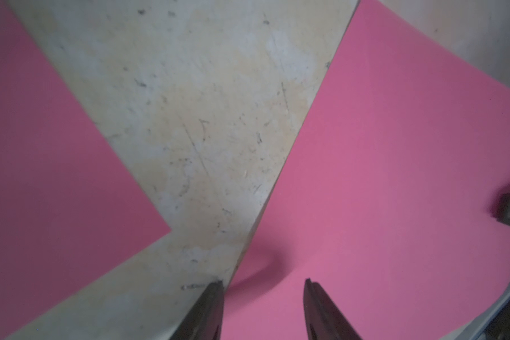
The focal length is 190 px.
offset fingertips→the paper at (405, 158), gripper frame, all three axes -> Right 0.094 meters, up 0.044 meters and forward 0.049 meters.
